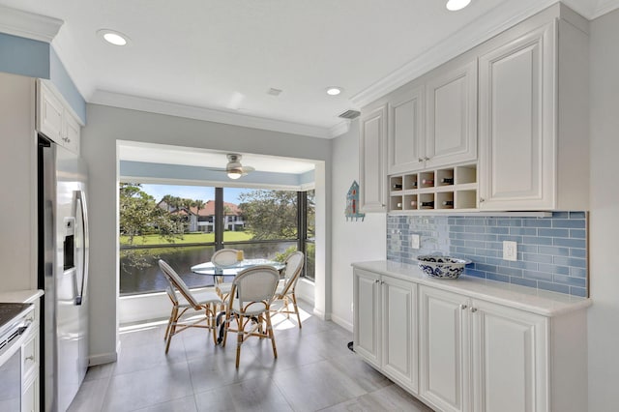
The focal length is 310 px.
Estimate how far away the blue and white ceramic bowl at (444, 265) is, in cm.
221.5
